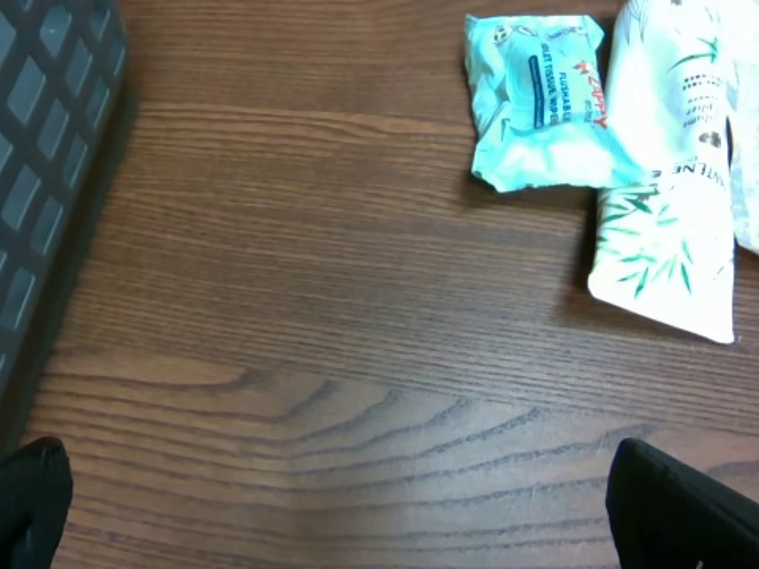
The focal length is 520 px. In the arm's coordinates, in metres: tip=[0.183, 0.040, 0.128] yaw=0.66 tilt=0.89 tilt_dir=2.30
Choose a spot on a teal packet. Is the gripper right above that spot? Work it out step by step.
Teal packet: at (544, 144)
Going straight down, the gripper lands at: (353, 498)
Gap right in the image ≈ 0.095 m
Gap up in the image ≈ 0.158 m
Image right, in the arm's axes = (cos(yaw), sin(yaw)) = (cos(0.66), sin(0.66)) = (0.790, 0.613)
Image up, in the arm's axes = (-sin(yaw), cos(yaw)) = (-0.613, 0.790)
Move = gap right × image right + gap up × image up = 0.095 × (0.790, 0.613) + 0.158 × (-0.613, 0.790) = (-0.022, 0.183) m
Goal = tip + move = (0.183, 0.040) + (-0.022, 0.183) = (0.161, 0.223) m
Distance to move = √((-0.022)² + 0.183²) = 0.184 m
Lined up (within 0.02 m)? 0.184 ≥ 0.02, so no
